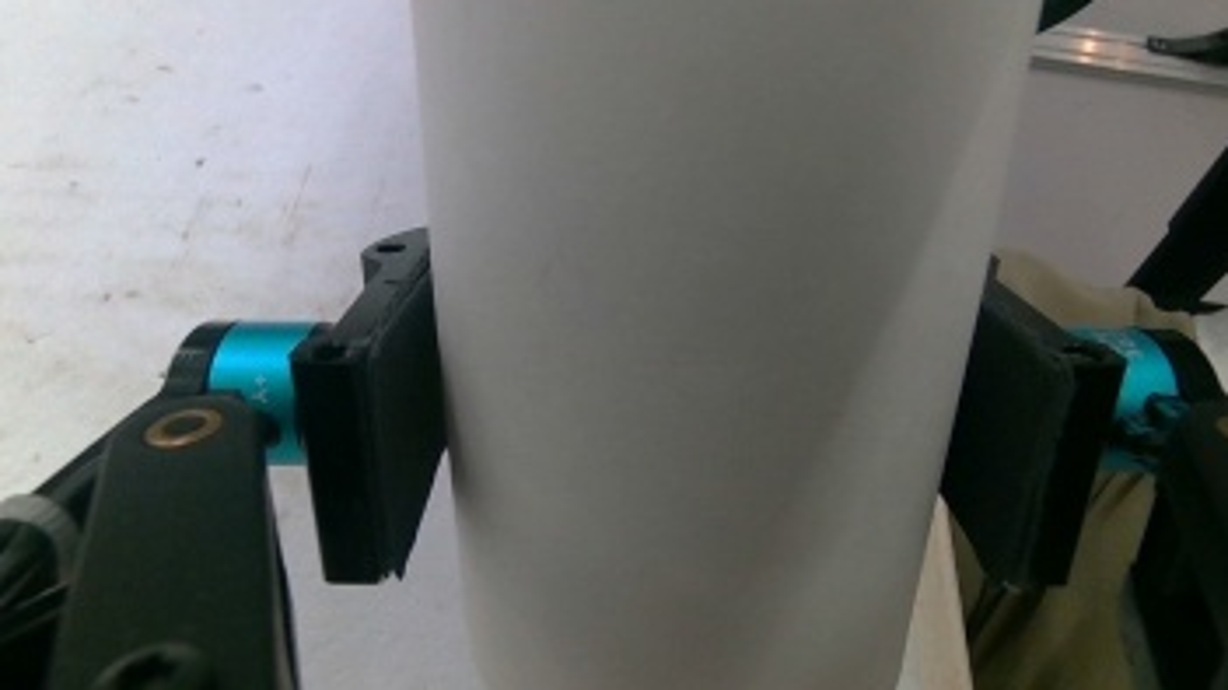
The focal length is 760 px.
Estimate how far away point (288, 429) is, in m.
0.079
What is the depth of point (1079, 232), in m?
1.024
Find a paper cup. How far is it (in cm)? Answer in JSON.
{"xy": [718, 257], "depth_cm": 6.1}
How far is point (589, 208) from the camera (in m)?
0.061
